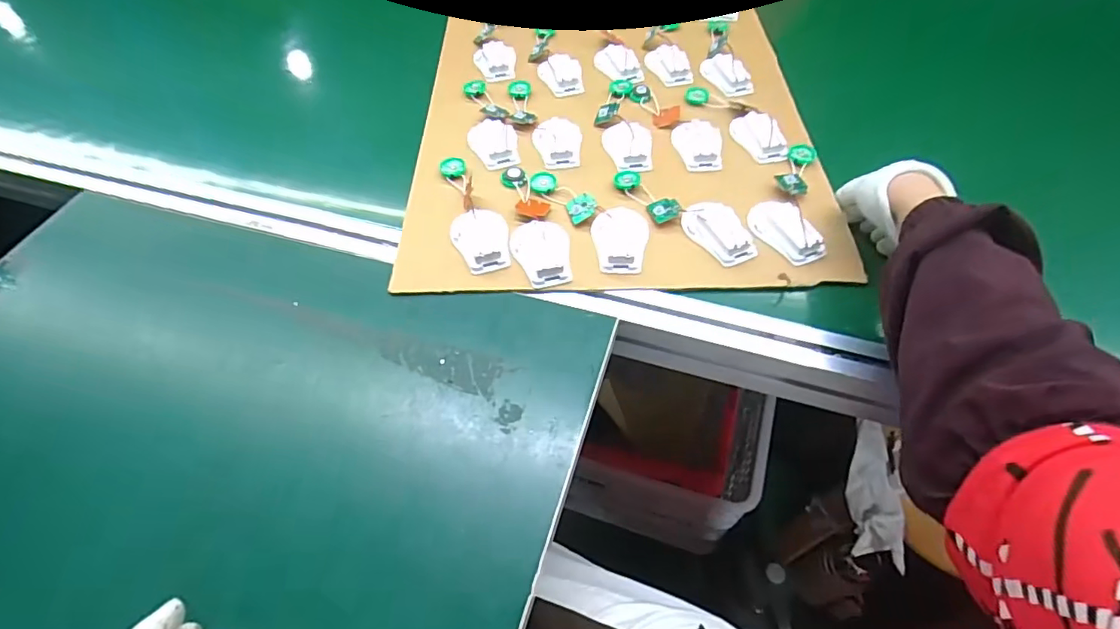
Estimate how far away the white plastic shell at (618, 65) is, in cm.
67.3
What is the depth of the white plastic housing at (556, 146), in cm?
59.3
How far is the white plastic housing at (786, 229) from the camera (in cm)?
52.0
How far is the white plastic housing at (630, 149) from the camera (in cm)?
59.1
